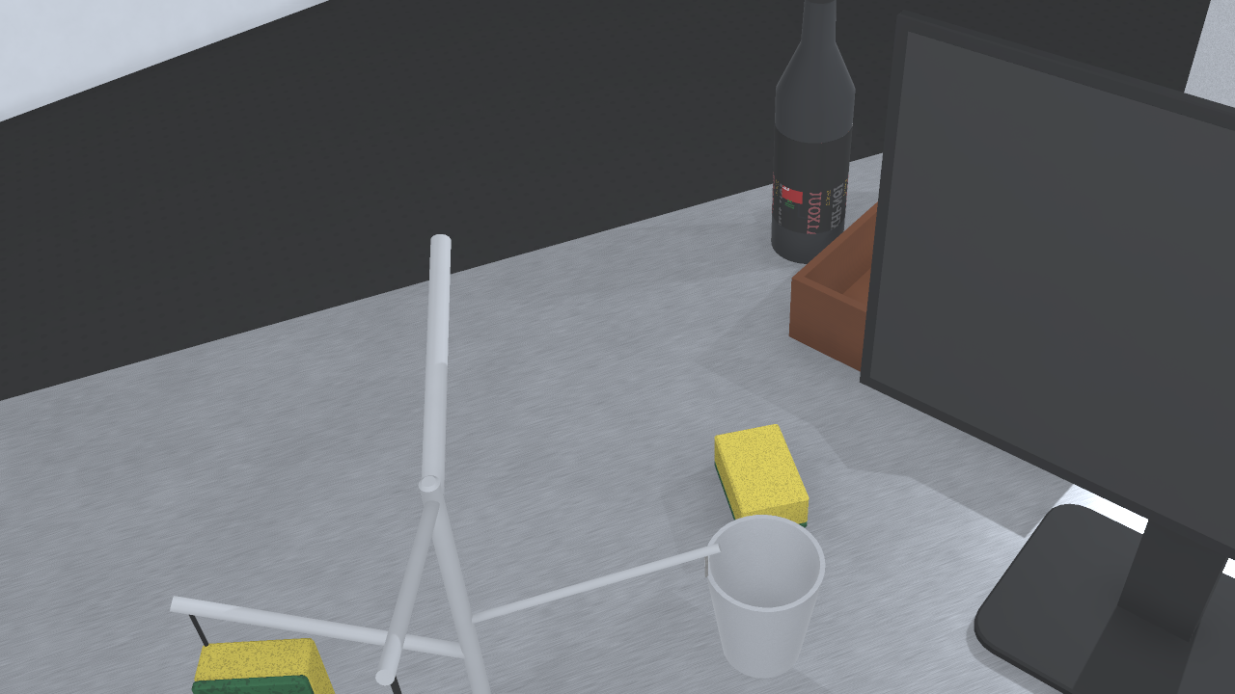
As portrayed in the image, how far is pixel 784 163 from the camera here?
1.22m

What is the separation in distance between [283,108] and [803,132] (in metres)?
2.23

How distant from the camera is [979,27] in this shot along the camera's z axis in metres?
3.20

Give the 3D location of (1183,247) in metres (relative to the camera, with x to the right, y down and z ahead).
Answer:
(0.334, -0.059, 0.727)

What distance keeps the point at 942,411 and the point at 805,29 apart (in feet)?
1.32

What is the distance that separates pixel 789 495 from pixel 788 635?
0.28 meters

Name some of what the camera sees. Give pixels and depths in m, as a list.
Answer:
- cup (764, 578): 0.790 m

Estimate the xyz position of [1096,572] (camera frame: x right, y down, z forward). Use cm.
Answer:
(37.8, 17.8, 97.5)

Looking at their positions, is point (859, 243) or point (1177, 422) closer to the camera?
point (1177, 422)

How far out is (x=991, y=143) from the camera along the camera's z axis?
773mm

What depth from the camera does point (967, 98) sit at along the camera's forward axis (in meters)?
0.77

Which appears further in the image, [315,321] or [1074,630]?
[315,321]

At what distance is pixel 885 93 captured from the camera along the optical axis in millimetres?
2998

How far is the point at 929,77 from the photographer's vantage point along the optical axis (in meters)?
0.78

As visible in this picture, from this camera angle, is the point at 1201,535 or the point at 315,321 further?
the point at 315,321

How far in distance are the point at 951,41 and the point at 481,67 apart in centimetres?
257.5

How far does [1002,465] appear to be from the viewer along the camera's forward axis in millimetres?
1074

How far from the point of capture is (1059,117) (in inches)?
28.79
